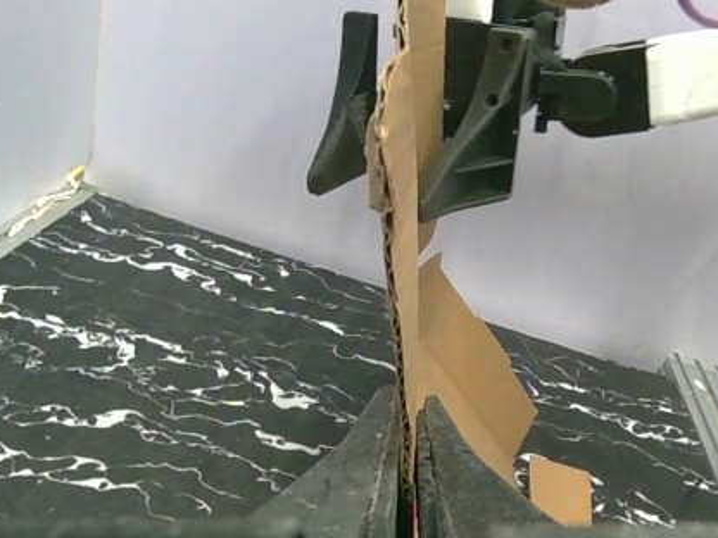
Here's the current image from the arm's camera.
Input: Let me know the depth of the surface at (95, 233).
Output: It's 0.716 metres away.
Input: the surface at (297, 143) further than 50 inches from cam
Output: no
